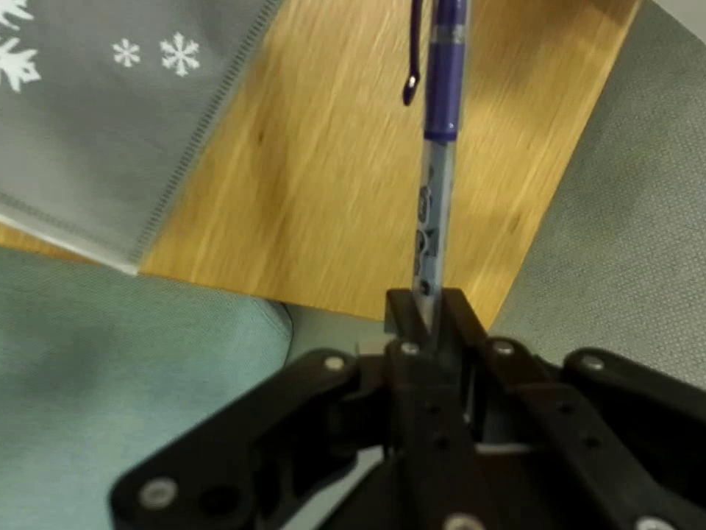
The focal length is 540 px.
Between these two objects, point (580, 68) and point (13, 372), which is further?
point (13, 372)

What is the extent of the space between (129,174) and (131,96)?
0.024 metres

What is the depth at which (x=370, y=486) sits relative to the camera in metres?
0.088

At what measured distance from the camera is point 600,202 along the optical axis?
33.8cm

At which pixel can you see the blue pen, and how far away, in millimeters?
(444, 82), 136 millimeters

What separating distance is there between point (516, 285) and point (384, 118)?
0.682ft

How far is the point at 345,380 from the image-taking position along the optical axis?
0.115 meters

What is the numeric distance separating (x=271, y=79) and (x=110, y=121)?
0.056 m

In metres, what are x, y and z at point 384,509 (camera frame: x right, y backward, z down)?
(0.005, -0.083, 0.038)

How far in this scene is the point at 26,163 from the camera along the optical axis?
6.31 inches

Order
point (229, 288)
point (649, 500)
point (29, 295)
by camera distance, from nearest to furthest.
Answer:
point (649, 500), point (229, 288), point (29, 295)

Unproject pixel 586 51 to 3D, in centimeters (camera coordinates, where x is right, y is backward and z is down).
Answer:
(10.0, -23.7, -9.1)

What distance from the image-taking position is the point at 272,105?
0.191 meters

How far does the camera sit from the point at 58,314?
1.479ft

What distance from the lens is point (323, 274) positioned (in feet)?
0.740

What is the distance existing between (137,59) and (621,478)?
16.3 centimetres

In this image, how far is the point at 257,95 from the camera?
0.187 metres

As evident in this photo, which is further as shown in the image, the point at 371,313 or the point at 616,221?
the point at 616,221
